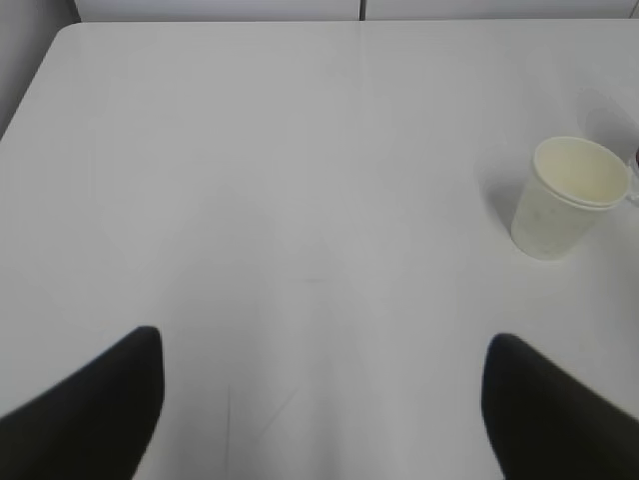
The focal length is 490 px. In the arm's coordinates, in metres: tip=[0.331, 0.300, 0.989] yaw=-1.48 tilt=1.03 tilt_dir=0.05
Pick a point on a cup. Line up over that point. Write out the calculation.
Cup: at (567, 198)
Spot straight below the gripper: below the image
Offset right in the image ≈ 0.188 m
Offset up in the image ≈ 0.196 m
Image right, in the arm's axes = (cos(yaw), sin(yaw)) = (cos(-1.48), sin(-1.48)) = (0.091, -0.996)
Image up, in the arm's axes = (-sin(yaw), cos(yaw)) = (0.996, 0.091)
Move = offset right * image right + offset up * image up = 0.188 * (0.091, -0.996) + 0.196 * (0.996, 0.091) = (0.212, -0.169) m
Goal = tip + move = (0.331, 0.300) + (0.212, -0.169) = (0.543, 0.131) m
Distance to move = sqrt(0.212^2 + (-0.169)^2) = 0.271 m
Lined up already (within 0.02 m)? 0.271 >= 0.02, so no
